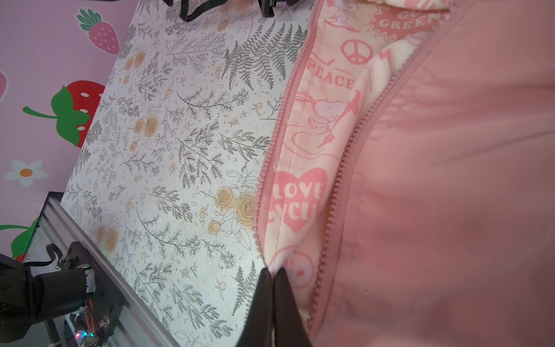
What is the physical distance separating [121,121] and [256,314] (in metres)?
0.491

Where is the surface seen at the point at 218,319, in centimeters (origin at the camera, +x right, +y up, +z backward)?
(-6.5, -16.5, -22.8)

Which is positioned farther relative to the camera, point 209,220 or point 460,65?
point 209,220

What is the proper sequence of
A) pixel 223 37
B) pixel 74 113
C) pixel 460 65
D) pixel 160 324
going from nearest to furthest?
1. pixel 460 65
2. pixel 160 324
3. pixel 223 37
4. pixel 74 113

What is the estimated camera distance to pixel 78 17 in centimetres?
45.9

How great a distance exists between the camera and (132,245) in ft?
1.057

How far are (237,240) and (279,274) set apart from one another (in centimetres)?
16.2

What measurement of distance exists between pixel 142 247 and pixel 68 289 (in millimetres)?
125

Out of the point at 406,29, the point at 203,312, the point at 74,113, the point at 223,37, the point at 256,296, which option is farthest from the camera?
the point at 74,113

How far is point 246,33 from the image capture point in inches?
11.85

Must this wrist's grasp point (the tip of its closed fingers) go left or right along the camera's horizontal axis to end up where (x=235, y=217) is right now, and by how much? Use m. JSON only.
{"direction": "left", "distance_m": 0.047}

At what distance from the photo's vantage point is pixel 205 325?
0.235 meters

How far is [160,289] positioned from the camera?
0.277 meters

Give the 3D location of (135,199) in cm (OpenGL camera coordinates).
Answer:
(-24.4, -4.9, -34.2)

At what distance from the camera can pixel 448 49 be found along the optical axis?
0.502 feet

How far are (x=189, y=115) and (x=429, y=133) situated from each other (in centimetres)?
31.6

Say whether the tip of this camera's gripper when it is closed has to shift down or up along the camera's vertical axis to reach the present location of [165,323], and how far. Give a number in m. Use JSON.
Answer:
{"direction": "down", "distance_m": 0.143}

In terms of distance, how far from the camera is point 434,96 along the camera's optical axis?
5.89 inches

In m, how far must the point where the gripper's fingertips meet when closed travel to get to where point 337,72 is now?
0.160

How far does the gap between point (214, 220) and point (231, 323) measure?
111 millimetres

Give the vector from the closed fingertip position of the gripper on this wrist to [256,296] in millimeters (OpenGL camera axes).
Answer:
(-6, 4, 19)

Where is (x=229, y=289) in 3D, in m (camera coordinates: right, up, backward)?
(-0.053, -0.132, -0.230)

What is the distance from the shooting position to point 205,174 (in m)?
0.281

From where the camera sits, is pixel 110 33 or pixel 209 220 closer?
pixel 209 220

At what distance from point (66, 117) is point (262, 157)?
0.570 metres

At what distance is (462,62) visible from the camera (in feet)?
0.481
